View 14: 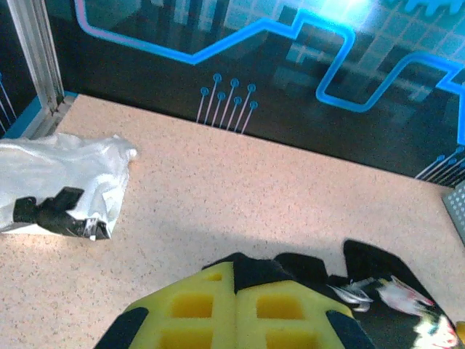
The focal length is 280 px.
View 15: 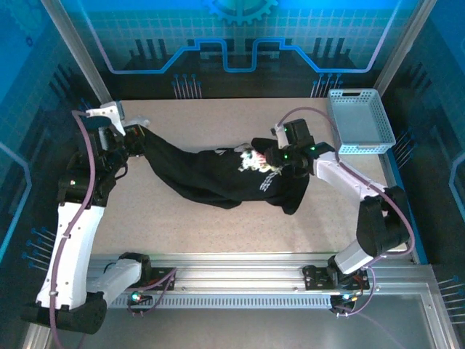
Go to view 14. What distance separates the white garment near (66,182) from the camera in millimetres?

433 mm.

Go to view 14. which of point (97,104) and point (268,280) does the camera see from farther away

Point (97,104) is the farther one.

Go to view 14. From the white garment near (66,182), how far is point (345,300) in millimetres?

Best guess: 430 mm.

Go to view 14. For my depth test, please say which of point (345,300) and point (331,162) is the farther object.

point (331,162)

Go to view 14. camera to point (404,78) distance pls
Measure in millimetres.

Looks like 548 mm.

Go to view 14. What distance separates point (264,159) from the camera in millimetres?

Around 649 mm.

